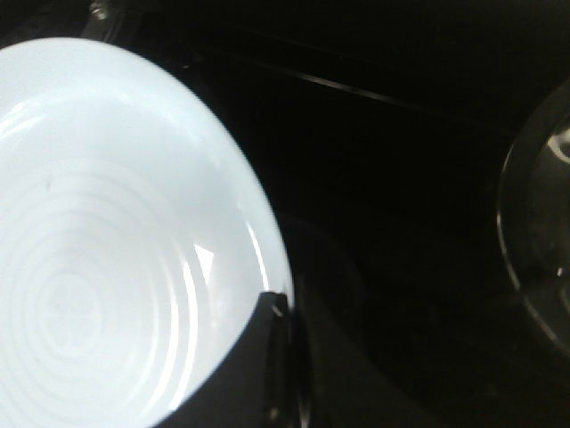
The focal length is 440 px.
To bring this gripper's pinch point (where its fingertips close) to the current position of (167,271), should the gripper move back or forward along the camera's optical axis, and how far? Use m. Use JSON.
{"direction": "forward", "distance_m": 0.023}

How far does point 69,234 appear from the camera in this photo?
144mm

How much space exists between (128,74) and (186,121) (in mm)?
23

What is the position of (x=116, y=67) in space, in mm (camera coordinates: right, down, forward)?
(-50, -41, 134)

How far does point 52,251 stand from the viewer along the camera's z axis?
0.475ft

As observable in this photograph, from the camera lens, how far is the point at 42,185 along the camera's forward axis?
0.15 meters

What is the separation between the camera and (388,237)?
0.24 meters

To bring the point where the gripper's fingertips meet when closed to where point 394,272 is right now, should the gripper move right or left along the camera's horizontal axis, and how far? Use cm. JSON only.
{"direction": "right", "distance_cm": 5.7}

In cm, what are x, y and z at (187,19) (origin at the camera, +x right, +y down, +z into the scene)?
(-6.5, -12.7, 30.4)

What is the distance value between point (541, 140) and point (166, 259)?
189mm

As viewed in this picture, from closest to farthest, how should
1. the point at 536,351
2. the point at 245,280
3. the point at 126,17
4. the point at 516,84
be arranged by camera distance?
1. the point at 245,280
2. the point at 536,351
3. the point at 516,84
4. the point at 126,17

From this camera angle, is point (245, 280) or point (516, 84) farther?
point (516, 84)

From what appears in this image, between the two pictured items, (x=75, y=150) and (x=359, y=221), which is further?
(x=359, y=221)

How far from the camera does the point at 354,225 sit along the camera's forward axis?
24.4 cm

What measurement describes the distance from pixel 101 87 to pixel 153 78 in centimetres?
2.0

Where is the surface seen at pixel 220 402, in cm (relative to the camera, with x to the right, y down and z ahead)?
(-0.9, 3.0, 6.8)

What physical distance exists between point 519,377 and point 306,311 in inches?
6.48

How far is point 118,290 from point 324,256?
12.9cm

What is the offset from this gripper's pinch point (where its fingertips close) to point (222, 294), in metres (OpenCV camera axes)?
(-0.021, -0.004, 0.017)

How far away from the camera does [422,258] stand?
0.23 m

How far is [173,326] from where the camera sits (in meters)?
0.14

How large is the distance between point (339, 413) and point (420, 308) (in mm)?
177

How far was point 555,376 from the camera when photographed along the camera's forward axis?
0.673ft

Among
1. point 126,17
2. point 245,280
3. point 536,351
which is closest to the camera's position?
point 245,280

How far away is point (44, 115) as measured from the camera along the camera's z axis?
0.476 ft

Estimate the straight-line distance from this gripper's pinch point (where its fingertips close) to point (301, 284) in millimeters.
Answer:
129

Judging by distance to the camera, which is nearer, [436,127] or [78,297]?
[78,297]
